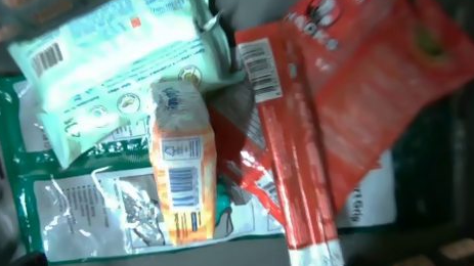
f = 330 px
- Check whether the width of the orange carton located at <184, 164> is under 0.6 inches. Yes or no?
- no
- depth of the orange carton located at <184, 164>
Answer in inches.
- ~6 inches
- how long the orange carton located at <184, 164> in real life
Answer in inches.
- ~3 inches
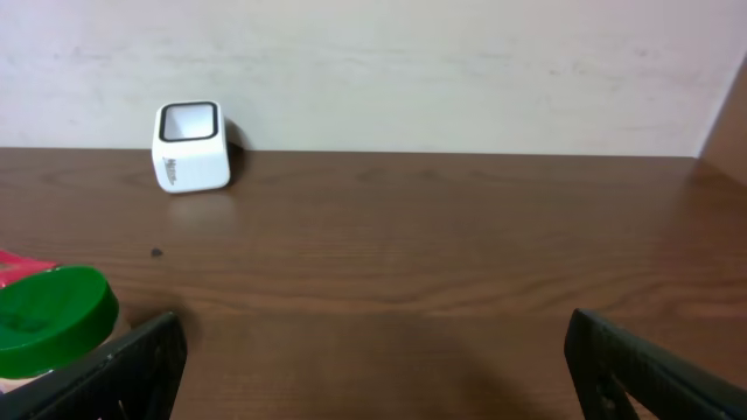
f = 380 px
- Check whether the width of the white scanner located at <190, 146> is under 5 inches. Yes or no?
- yes
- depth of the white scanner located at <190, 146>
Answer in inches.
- ~18 inches
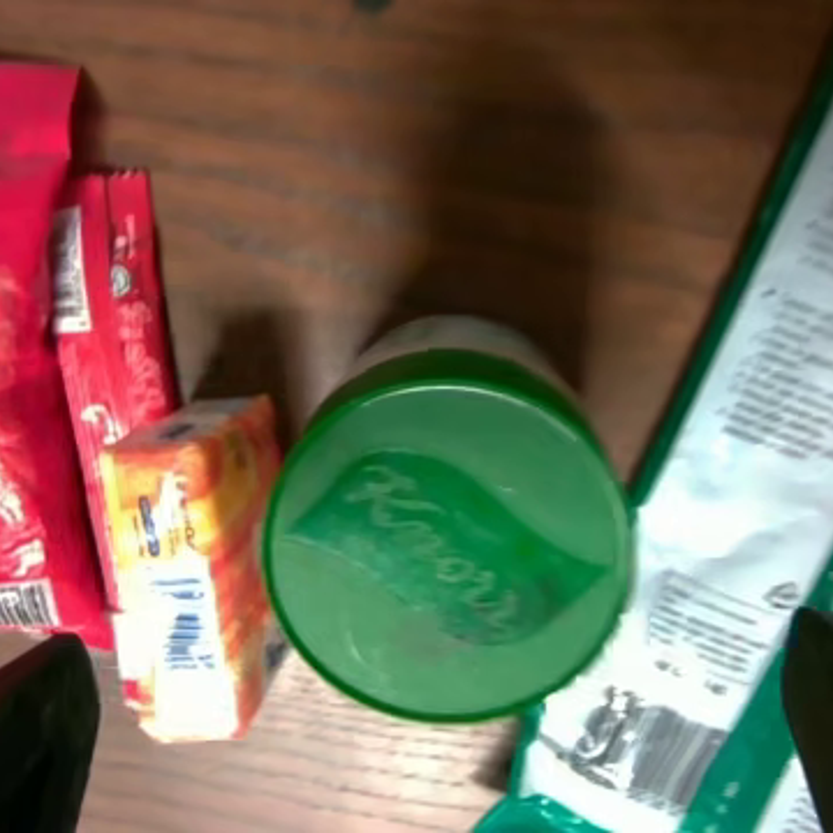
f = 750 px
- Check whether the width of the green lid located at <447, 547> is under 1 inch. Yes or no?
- no
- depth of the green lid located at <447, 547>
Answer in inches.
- ~5 inches
